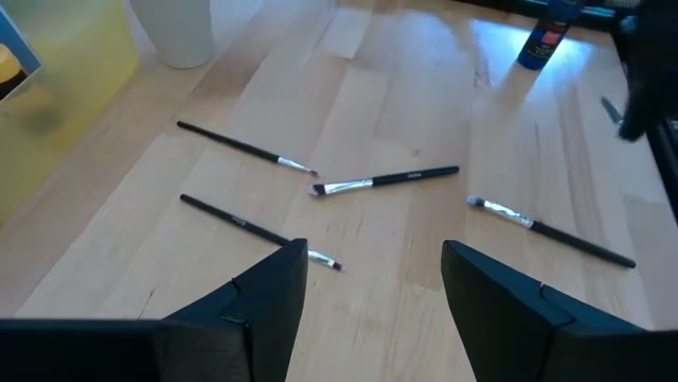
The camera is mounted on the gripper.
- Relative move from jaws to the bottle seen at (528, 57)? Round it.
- right by 21 centimeters, up by 7 centimeters and forward by 34 centimeters
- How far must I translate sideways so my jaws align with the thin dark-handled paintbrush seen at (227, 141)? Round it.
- left by 11 centimeters
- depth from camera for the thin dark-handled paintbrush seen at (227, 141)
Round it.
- around 31 centimeters
